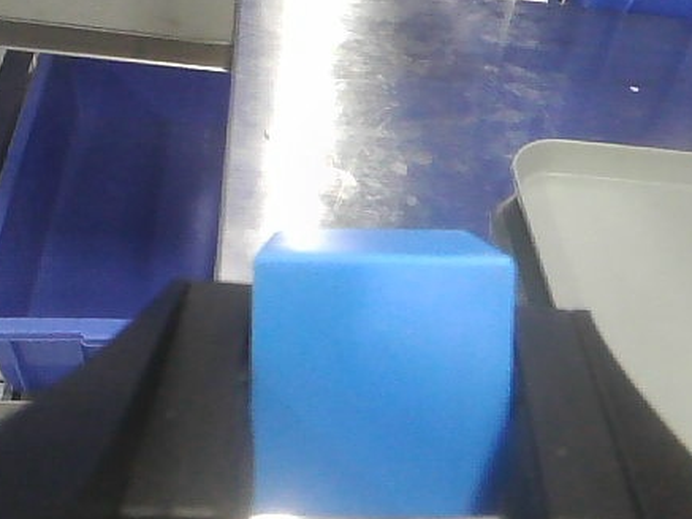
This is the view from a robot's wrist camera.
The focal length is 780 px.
Do you think the spot at (13, 454) or the spot at (148, 253) is closer to the camera? Reply in plain English. The nearer one is the spot at (13, 454).
Kindly provide the distance between the sky-blue matte cube at (382, 344) and the spot at (589, 451). Report lengths in centimeters. Reply in plain English. It's about 3 cm.
What's the length of the vector from the spot at (13, 454) to the spot at (148, 253), in centimeters? Reply in plain English. It comes to 98 cm.
Is the spot at (162, 280) farther from the camera than the sky-blue matte cube at (382, 344), or is it the other way around? Reply in plain English. The spot at (162, 280) is more distant.
Along the viewing direction, how far away is the spot at (352, 252), in centimeters? Reply in plain English. Roughly 9 cm from the viewpoint.
From the spot at (162, 280), how far is the spot at (219, 29), in centimeters? Reply in plain English. About 49 cm, straight-line.
